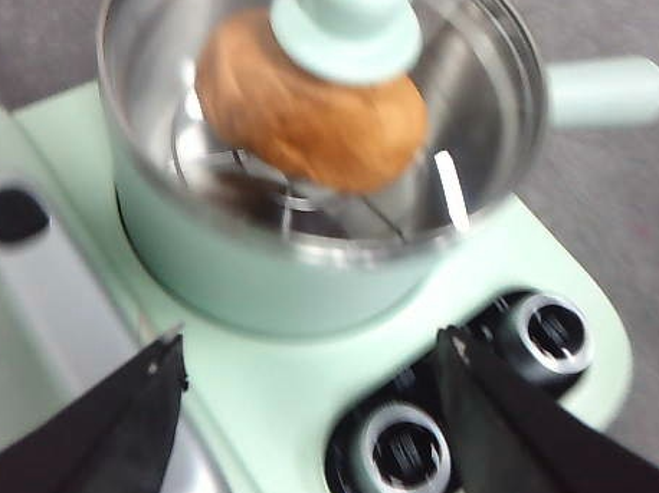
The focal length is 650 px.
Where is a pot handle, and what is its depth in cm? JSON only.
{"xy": [603, 92], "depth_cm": 28.7}
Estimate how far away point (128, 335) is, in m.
0.187
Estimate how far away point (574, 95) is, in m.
0.283
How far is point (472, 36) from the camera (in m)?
0.270
